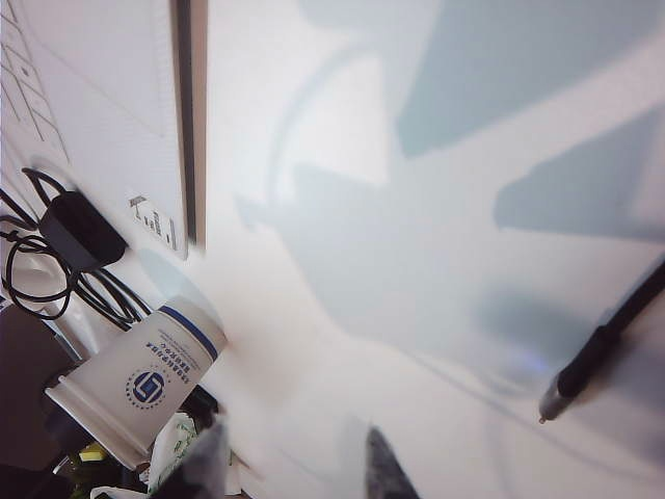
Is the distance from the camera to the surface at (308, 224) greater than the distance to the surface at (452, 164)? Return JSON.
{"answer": true}

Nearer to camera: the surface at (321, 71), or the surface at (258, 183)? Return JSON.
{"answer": "surface at (321, 71)"}

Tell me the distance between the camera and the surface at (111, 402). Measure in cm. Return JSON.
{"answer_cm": 28.0}

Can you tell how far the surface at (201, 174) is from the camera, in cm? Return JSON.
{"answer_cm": 19.3}

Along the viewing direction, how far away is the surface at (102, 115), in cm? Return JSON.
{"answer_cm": 19.4}

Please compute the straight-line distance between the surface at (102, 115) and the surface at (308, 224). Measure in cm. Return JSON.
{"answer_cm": 10.0}

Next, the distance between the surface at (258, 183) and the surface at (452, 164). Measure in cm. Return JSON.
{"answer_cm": 8.1}

